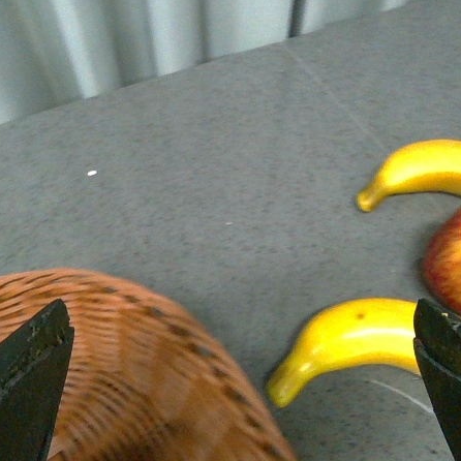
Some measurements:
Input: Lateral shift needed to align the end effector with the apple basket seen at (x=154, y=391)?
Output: 3 centimetres to the left
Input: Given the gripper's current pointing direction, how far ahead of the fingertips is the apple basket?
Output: 7 centimetres
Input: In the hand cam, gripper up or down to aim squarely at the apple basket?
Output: down
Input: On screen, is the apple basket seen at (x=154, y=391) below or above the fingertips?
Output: below
